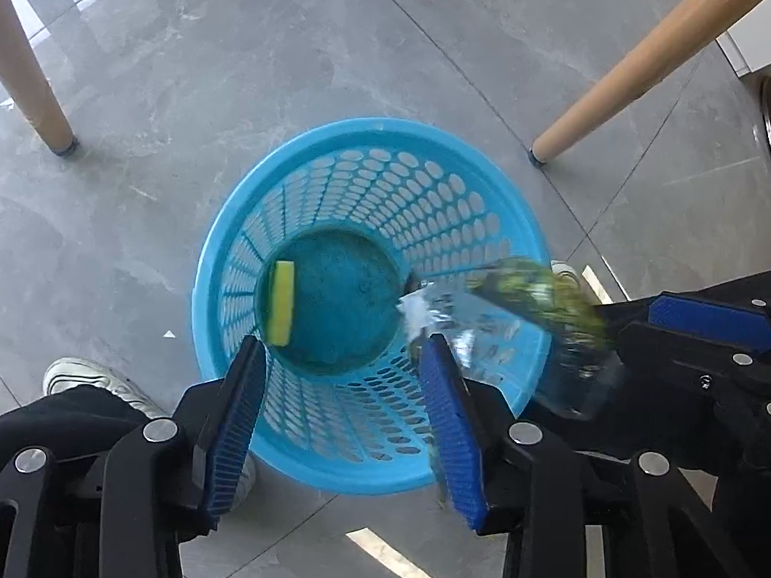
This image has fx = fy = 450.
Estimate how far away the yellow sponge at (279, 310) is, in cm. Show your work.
Actual span ≈ 9.9 cm
Edges: (277, 346), (284, 261)
Span in pixels = √((284 − 277)² + (346 − 261)²) = 85 px
Distance from the camera = focal length × actual span / span in pixels = 450 × 9.9 / 85 = 52.4 cm
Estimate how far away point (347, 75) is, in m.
0.582
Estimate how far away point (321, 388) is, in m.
0.476
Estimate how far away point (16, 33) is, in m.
0.264
